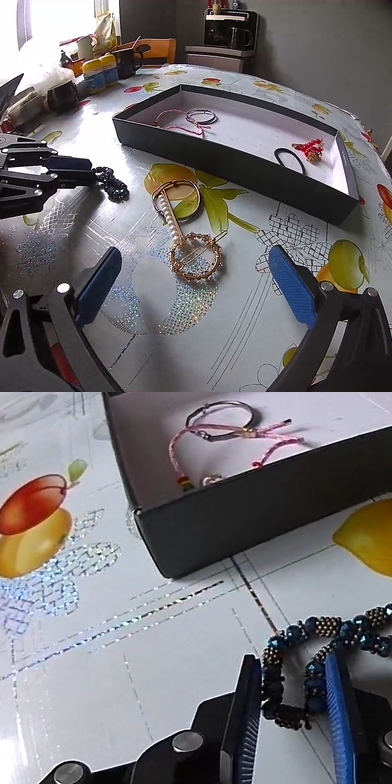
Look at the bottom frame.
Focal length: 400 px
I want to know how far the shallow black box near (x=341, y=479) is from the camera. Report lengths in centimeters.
16.2 centimeters
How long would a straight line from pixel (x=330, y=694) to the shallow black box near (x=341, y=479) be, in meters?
0.102 meters
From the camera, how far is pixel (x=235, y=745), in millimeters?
80 millimeters
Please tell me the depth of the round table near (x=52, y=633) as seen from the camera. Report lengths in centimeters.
17.3 centimeters
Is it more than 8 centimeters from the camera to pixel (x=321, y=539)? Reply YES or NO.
YES
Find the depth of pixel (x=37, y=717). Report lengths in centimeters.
14.8 centimeters
